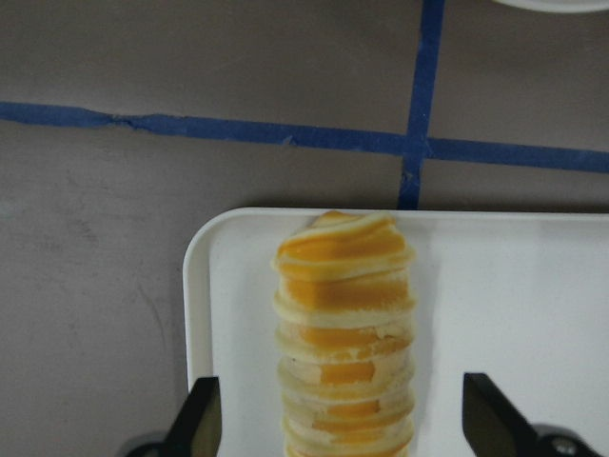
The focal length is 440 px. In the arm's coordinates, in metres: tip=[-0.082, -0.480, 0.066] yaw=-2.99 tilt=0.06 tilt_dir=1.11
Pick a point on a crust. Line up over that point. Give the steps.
Crust: at (342, 420)
Where the gripper would land: (336, 350)
Gap right in the image ≈ 0.002 m
Gap up in the image ≈ -0.035 m
Image right, in the arm's axes = (cos(yaw), sin(yaw)) = (cos(-2.99), sin(-2.99)) = (-0.989, -0.151)
Image up, in the arm's axes = (-sin(yaw), cos(yaw)) = (0.151, -0.989)
Move = gap right * image right + gap up * image up = 0.002 * (-0.989, -0.151) + (-0.035) * (0.151, -0.989) = (-0.007, 0.034) m
Target = tip + move = (-0.082, -0.480) + (-0.007, 0.034) = (-0.089, -0.446) m
Length of the move = sqrt((-0.007)^2 + 0.034^2) = 0.035 m
Already lined up (within 0.02 m)? 0.035 >= 0.02, so no
